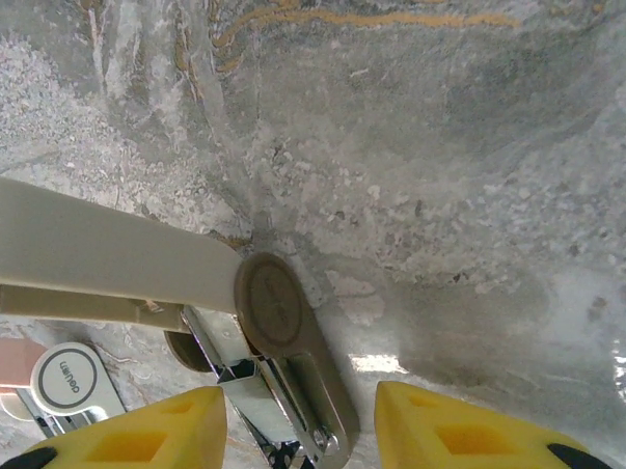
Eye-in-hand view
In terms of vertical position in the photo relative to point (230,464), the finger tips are further up.
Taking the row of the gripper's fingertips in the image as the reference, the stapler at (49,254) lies above it.
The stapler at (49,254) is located 6 cm from the end effector's fingertips.
